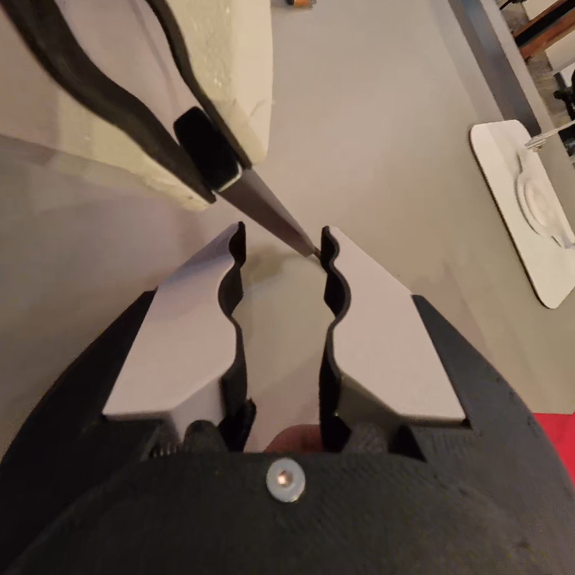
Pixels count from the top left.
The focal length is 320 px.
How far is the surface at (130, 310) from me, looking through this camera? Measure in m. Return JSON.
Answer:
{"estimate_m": 0.087}
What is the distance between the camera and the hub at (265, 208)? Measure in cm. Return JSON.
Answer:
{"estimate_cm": 8.9}
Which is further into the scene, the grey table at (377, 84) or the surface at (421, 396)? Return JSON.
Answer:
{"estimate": "grey table at (377, 84)"}
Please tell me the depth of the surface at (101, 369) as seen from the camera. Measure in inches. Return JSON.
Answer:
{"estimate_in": 2.8}
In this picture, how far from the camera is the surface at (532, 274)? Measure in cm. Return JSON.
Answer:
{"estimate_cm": 35.6}
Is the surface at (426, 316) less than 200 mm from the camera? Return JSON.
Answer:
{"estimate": true}
